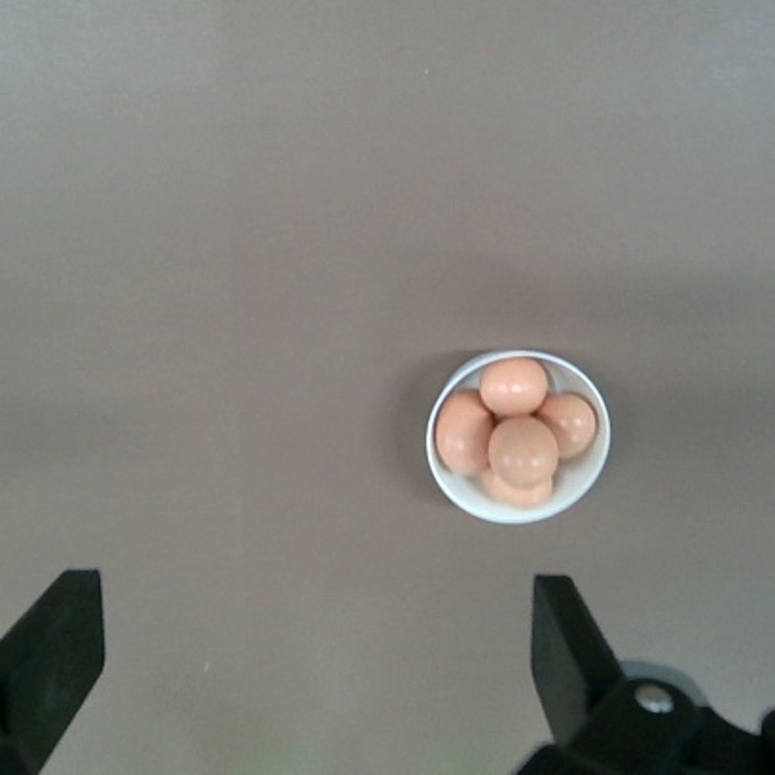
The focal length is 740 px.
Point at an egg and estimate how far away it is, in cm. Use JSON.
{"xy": [512, 381], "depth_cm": 45.8}
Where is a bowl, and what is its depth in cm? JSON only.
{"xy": [576, 472], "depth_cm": 48.5}
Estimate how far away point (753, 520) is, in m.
0.533
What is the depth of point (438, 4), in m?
0.447
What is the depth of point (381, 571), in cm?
54.3
